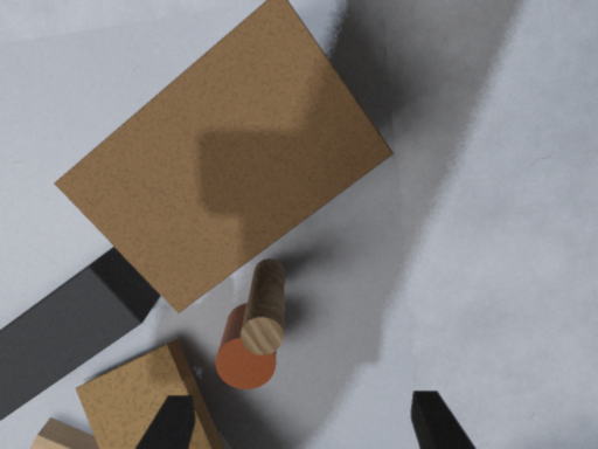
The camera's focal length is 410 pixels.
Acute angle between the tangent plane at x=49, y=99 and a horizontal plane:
0°
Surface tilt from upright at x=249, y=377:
90°
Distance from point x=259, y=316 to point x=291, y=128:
9 centimetres
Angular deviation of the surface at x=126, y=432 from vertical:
69°
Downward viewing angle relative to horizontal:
74°
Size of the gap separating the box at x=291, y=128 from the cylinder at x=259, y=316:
2 centimetres
